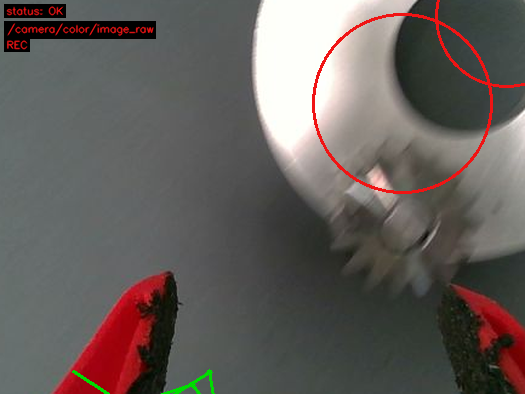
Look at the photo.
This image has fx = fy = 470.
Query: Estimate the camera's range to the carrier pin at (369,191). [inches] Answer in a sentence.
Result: I'd say 5.9 inches.
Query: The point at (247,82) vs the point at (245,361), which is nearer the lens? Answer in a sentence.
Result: The nearer one is the point at (247,82).
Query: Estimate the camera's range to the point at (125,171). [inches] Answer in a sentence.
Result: It's 6.4 inches away.
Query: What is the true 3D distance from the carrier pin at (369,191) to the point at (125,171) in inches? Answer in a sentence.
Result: My estimate is 3.2 inches.
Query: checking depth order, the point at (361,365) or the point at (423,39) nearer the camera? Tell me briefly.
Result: Looks like the point at (423,39).
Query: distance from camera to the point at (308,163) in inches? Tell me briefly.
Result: Approximately 6.0 inches.
